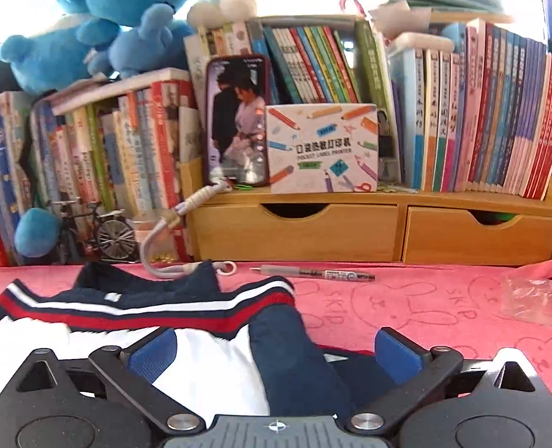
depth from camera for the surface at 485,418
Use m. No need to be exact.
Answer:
approx. 0.05 metres
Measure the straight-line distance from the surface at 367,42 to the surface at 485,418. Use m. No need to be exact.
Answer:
approx. 0.40 metres
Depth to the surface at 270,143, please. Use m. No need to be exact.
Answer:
approx. 0.32 metres
